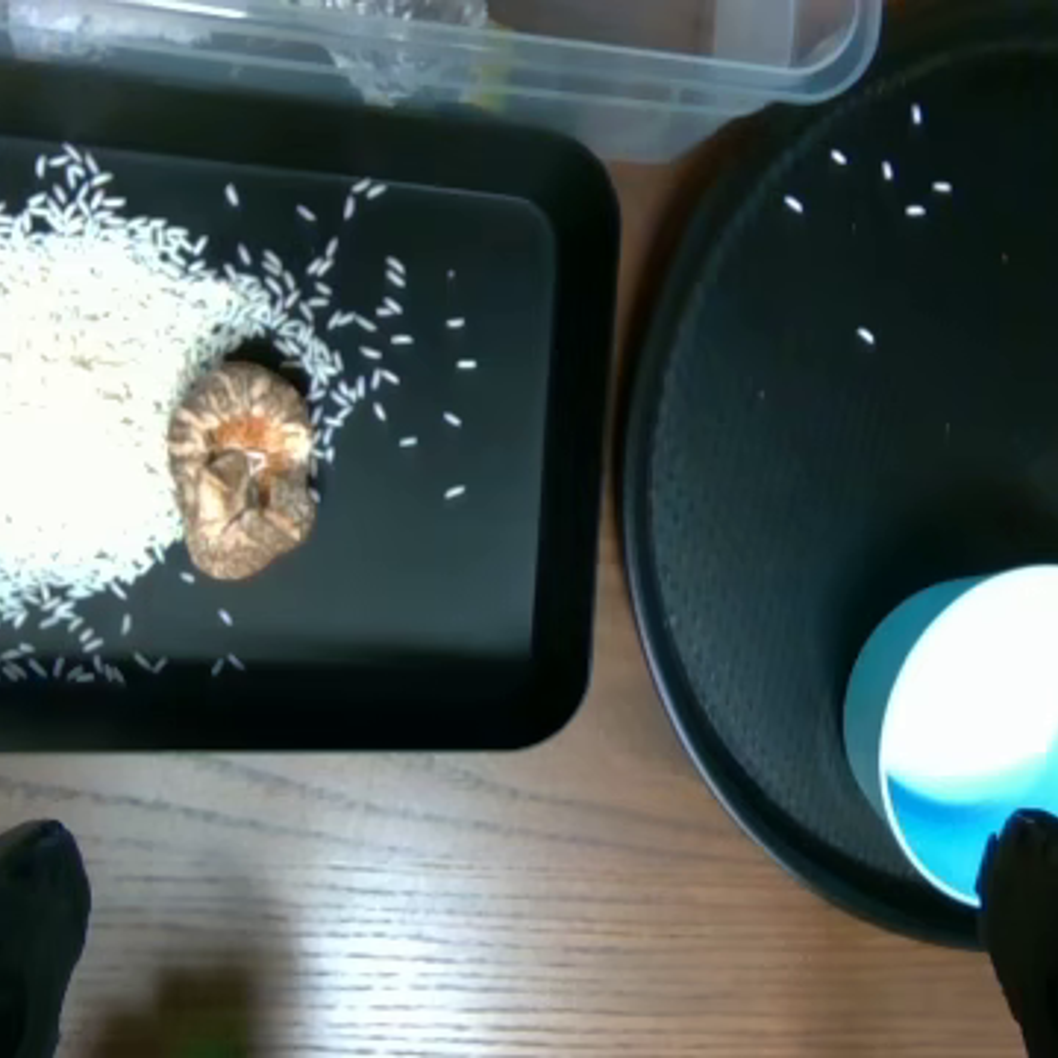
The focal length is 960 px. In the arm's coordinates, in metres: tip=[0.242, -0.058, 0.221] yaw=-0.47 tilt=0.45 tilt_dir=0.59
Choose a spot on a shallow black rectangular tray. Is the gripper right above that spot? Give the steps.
Shallow black rectangular tray: at (415, 636)
Where the gripper would land: (373, 584)
Gap right in the picture: about 0.014 m
Gap up in the picture: about -0.017 m
Picture right, in the arm's axes = (cos(yaw), sin(yaw)) = (cos(-0.47), sin(-0.47)) = (0.892, -0.453)
Picture up, in the arm's axes = (-sin(yaw), cos(yaw)) = (0.453, 0.892)
Move = gap right * picture right + gap up * picture up = 0.014 * (0.892, -0.453) + (-0.017) * (0.453, 0.892) = (0.005, -0.022) m
New position = tip + move = (0.242, -0.058) + (0.005, -0.022) = (0.247, -0.080) m
Length of the move = sqrt(0.005^2 + (-0.022)^2) = 0.023 m
Lined up (within 0.02 m)? 0.023 >= 0.02, so no
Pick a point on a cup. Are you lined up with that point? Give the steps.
Cup: at (1015, 695)
Where the gripper would land: (373, 584)
Gap right in the picture: about 0.240 m
Gap up in the picture: about -0.044 m
Picture right, in the arm's axes = (cos(yaw), sin(yaw)) = (cos(-0.47), sin(-0.47)) = (0.892, -0.453)
Picture up, in the arm's axes = (-sin(yaw), cos(yaw)) = (0.453, 0.892)
Move = gap right * picture right + gap up * picture up = 0.240 * (0.892, -0.453) + (-0.044) * (0.453, 0.892) = (0.194, -0.148) m
New position = tip + move = (0.242, -0.058) + (0.194, -0.148) = (0.436, -0.206) m
Length of the move = sqrt(0.194^2 + (-0.148)^2) = 0.244 m
Lined up (within 0.02 m)? 0.244 >= 0.02, so no
